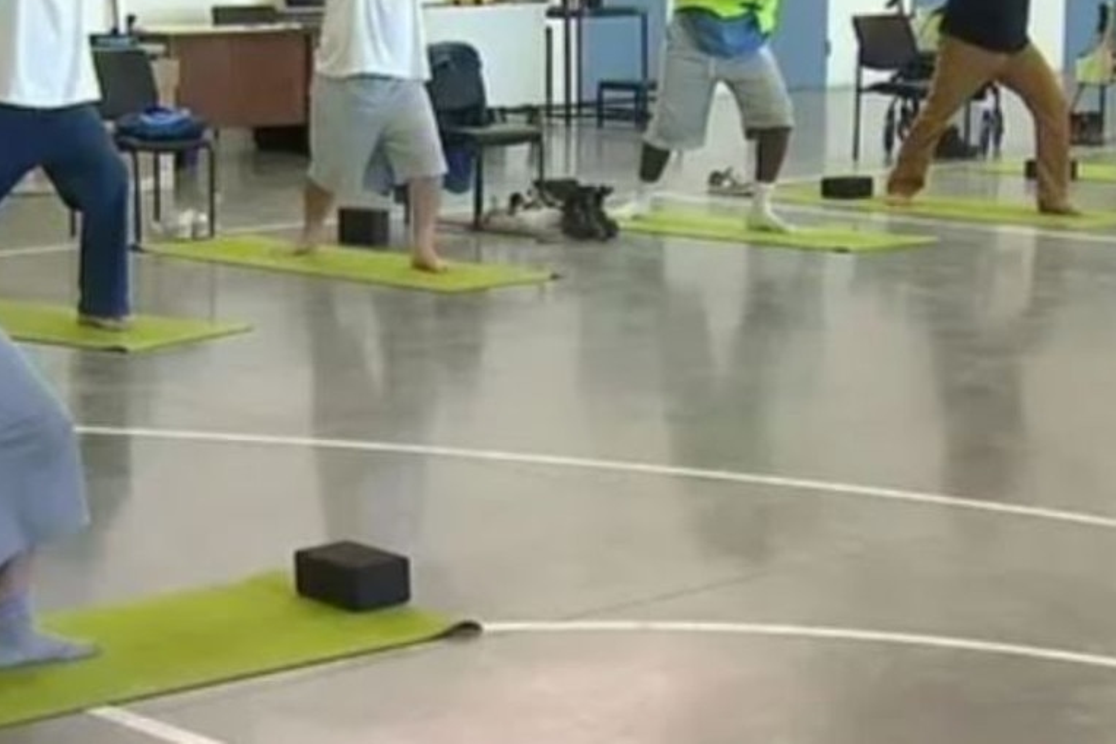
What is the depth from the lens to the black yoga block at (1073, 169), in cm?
1419.9
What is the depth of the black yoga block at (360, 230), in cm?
1132.8
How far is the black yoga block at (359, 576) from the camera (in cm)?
533.2
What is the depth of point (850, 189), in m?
13.117
